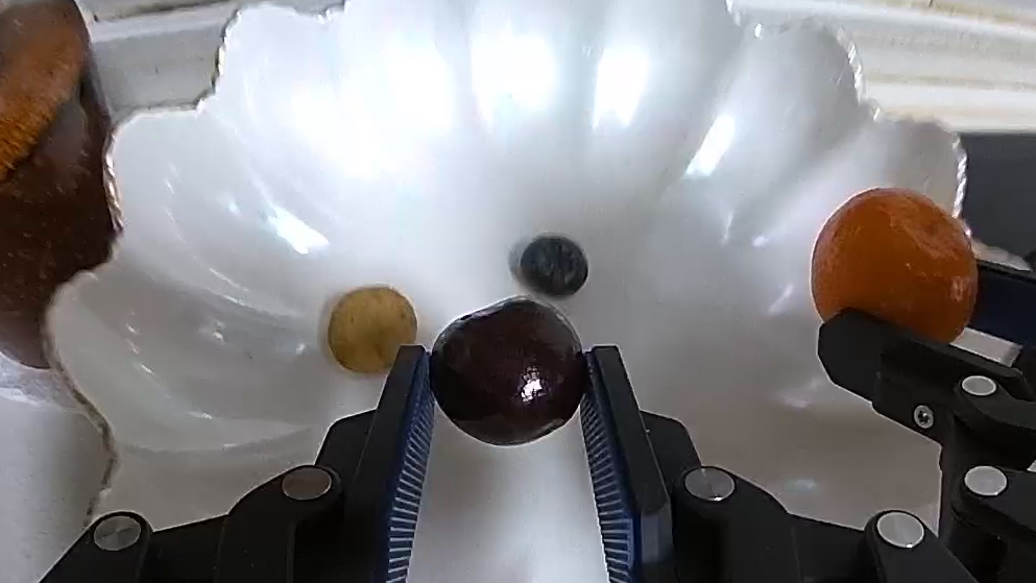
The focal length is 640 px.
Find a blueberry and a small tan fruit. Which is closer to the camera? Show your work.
Blueberry: pixel (553, 265), depth ≈ 21.3 cm
Small tan fruit: pixel (370, 330), depth ≈ 18.5 cm
Depths: 18.5 < 21.3
Closer to the camera: small tan fruit
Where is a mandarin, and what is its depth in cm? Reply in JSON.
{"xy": [895, 265], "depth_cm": 12.6}
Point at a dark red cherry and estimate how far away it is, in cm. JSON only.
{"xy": [509, 371], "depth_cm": 11.0}
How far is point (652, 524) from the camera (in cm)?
6.7
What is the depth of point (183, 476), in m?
0.135
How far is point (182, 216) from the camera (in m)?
0.180
